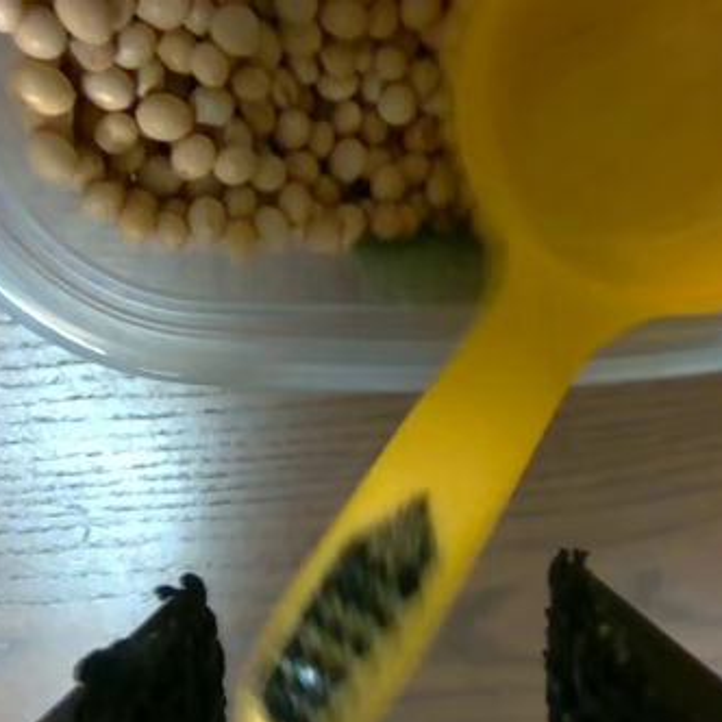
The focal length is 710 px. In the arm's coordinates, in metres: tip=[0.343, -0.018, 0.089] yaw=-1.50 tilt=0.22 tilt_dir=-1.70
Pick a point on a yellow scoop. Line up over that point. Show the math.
Yellow scoop: at (701, 138)
Going straight down, the gripper lands at: (358, 635)
Gap right in the image ≈ 0.061 m
Gap up in the image ≈ 0.060 m
Image right, in the arm's axes = (cos(yaw), sin(yaw)) = (cos(-1.50), sin(-1.50)) = (0.071, -0.997)
Image up, in the arm's axes = (-sin(yaw), cos(yaw)) = (0.997, 0.071)
Move = gap right × image right + gap up × image up = 0.061 × (0.071, -0.997) + 0.060 × (0.997, 0.071) = (0.064, -0.057) m
New position = tip + move = (0.343, -0.018) + (0.064, -0.057) = (0.407, -0.075) m
Length of the move = √(0.064² + (-0.057)²) = 0.086 m
Already lined up (within 0.02 m)? 0.086 ≥ 0.02, so no
